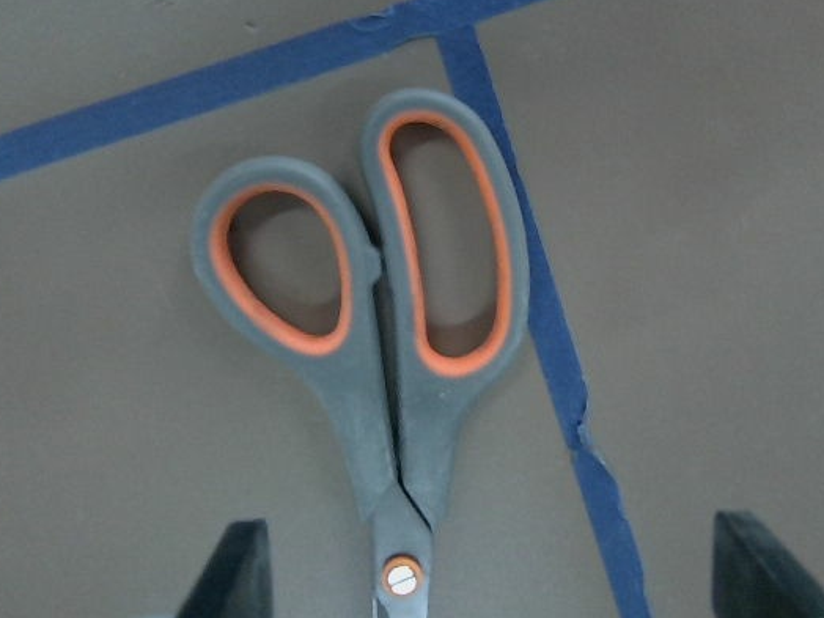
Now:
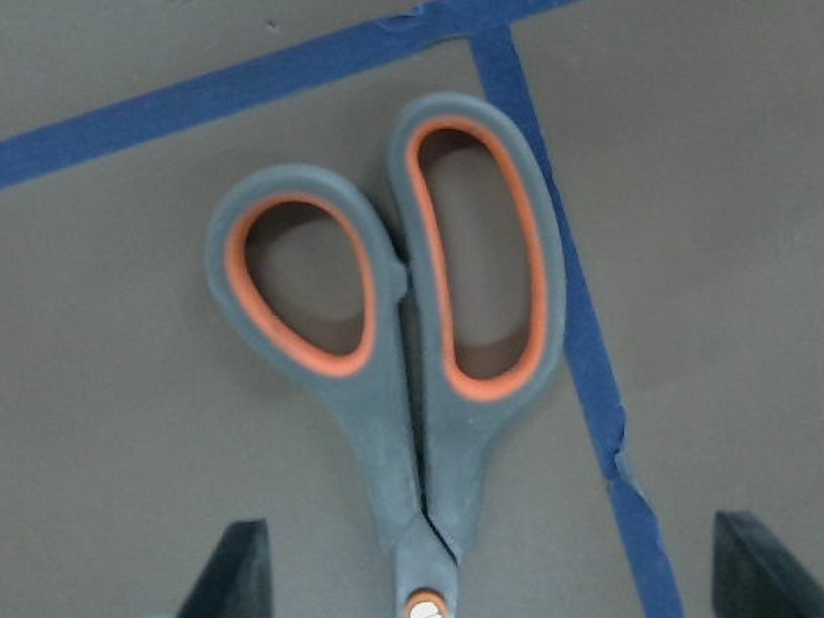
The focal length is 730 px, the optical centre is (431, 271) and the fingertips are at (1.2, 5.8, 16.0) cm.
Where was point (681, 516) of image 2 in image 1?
[641, 484]
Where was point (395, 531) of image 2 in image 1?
[372, 499]
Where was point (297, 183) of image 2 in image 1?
[277, 174]
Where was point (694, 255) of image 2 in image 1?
[649, 239]
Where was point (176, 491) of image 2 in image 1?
[168, 469]
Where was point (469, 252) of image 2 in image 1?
[438, 237]
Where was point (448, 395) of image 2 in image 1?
[421, 371]
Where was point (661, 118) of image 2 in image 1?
[616, 111]
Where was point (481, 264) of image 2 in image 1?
[450, 249]
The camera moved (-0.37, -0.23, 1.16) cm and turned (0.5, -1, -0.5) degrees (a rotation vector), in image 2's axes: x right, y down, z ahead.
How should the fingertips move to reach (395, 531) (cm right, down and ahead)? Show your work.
Match in image 1: (372, 499)
Lens distortion: small
With the camera's turn undone = (372, 499) rotated by (-0.5, 1, 0.5) degrees = (383, 505)
Parallax in y = 505 − 531 = -26 px
Pixels from centre = 505 − 271 = 234 px
Depth = (focal length × move down − pixels from centre × move ahead) ÷ parallax = (730 × (-0.23) − 234 × 1.16) ÷ (-26) = (-167.9 − 271.44) ÷ (-26) = -439.34 ÷ (-26) = 16.9 cm
Right of the camera = (x − centre x) × depth ÷ focal length = (395 − 431) × 16.9 ÷ 730 = -0.8 cm
Down from the camera = (y − centre y) × depth ÷ focal length = (531 − 271) × 16.9 ÷ 730 = 6.0 cm
From the fingertips = (right, down, depth) − fingertips = (-0.8, 6.0, 16.9) − (1.2, 5.8, 16.0) = (-2.0, 0.2, 0.9) cm
Between the fingers? maybe
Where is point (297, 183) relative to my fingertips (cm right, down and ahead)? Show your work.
Match in image 1: (277, 174)
Lens distortion: small
With the camera's turn undone = (277, 174) rotated by (-0.5, 1, 0.5) degrees = (291, 180)
Parallax in x = 291 − 297 = -6 px, too small to triangulate
Depth by eye ≈ 16.4 cm
Right of the camera = (x − centre x) × depth ÷ focal length = (297 − 431) × 16.4 ÷ 730 = -3.0 cm
Down from the camera = (y − centre y) × depth ÷ focal length = (183 − 271) × 16.4 ÷ 730 = -2.0 cm
From the fingertips = (right, down, depth) − fingertips = (-3.0, -2.0, 16.4) − (1.2, 5.8, 16.0) = (-4.2, -7.8, 0.4) cm
Between the fingers? no
